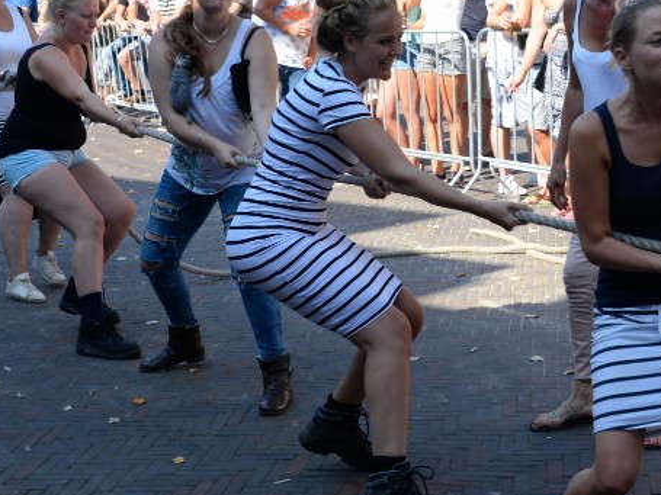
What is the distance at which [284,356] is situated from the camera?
6.15 metres

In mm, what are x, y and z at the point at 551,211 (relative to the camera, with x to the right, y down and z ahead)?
(1541, -254, 10190)

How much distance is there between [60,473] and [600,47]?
101 inches

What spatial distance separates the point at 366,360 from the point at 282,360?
1.34m

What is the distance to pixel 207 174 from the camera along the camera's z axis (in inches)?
253

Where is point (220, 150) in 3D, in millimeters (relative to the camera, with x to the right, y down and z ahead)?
(-459, -405, 6084)

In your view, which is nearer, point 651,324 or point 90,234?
point 651,324

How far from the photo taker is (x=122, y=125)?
6583mm

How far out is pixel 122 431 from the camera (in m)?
6.06

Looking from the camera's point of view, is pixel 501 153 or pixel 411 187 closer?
pixel 411 187

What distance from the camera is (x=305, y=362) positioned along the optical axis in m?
6.95

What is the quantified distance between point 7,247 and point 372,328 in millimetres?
3951

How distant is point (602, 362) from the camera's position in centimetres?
401

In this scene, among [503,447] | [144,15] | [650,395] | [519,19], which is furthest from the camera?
[144,15]

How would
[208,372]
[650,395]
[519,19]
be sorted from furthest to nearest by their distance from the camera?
[519,19] → [208,372] → [650,395]

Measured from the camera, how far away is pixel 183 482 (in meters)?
5.43

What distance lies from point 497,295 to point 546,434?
2.48m

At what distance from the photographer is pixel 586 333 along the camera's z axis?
5731 millimetres

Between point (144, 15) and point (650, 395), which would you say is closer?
point (650, 395)

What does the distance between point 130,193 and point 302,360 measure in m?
5.34

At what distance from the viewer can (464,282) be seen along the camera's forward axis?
8.58m

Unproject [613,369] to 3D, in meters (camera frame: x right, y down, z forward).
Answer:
(0.77, 0.33, 3.97)

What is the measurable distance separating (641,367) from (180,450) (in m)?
2.39
